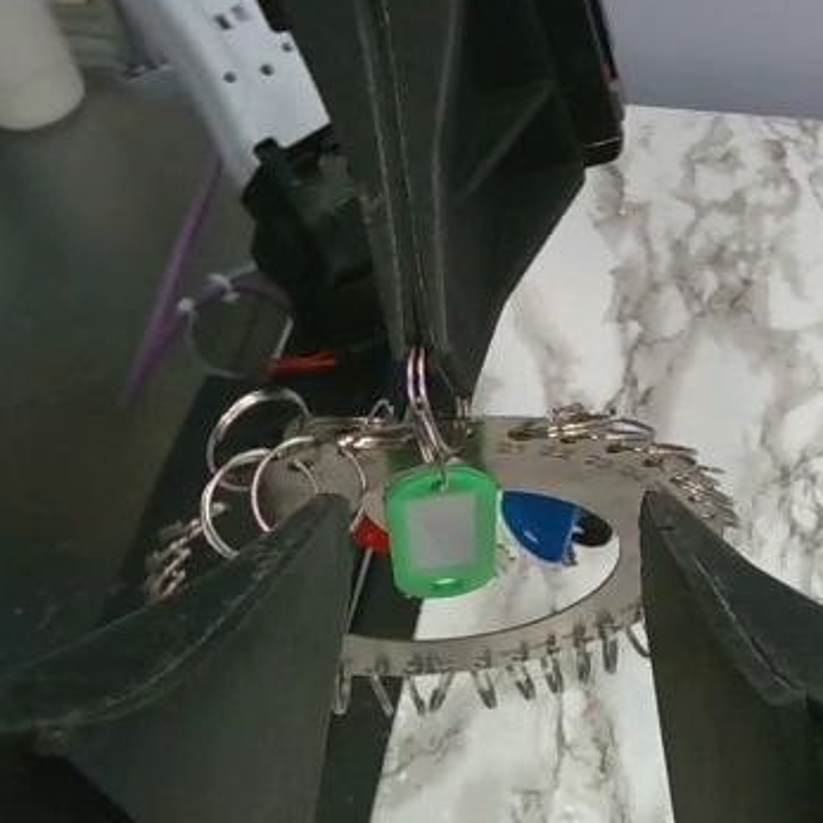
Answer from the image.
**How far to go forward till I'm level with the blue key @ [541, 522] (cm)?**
3.2 cm

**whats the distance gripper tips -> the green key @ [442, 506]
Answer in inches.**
1.3 in

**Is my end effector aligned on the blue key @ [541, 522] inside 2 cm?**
Nope

